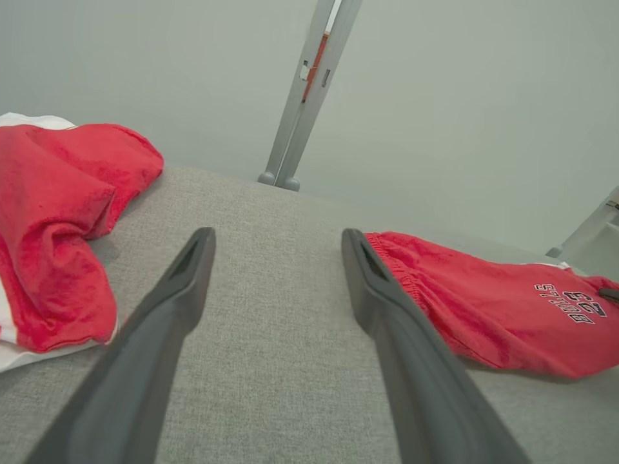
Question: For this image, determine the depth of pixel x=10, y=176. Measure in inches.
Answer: Approx. 7.5 inches

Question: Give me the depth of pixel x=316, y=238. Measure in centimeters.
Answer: Approx. 37.1 centimeters

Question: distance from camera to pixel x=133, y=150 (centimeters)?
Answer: Approx. 31.9 centimeters

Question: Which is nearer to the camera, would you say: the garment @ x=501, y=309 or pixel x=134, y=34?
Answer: The garment @ x=501, y=309

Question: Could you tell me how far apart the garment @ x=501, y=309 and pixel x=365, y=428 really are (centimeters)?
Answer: Approx. 18.8 centimeters

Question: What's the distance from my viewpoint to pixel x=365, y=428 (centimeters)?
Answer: Approx. 21.7 centimeters

